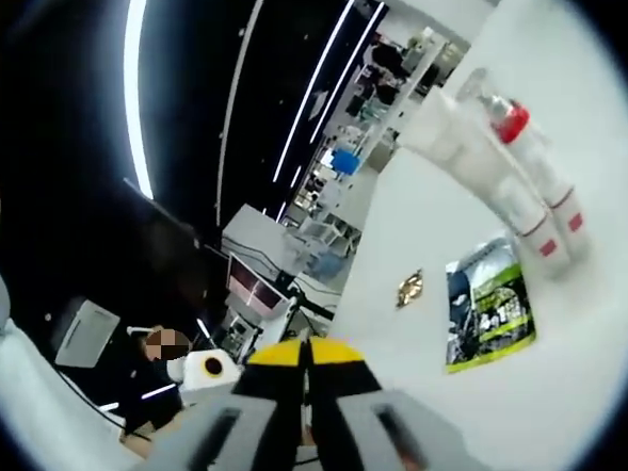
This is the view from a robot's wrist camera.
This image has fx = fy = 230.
How far would I have to move to get from the spot at (253, 293) to the spot at (355, 166) in a straight line? A rough figure will do. Answer in a sentence. The actual distance between the spot at (253, 293) and the spot at (355, 166) is close to 8 feet.
How far away does the spot at (318, 52) sit from the point where this was shot? A rough figure will do. Answer in a sentence. The distance between the camera and the spot at (318, 52) comes out to 11 feet.
Need depth of the spot at (186, 135) from the camera. A rough figure will do. Answer in a sentence. The z-distance from the camera to the spot at (186, 135) is 7 feet.
Distance from camera to the spot at (355, 166): does it exceed 5 feet? yes
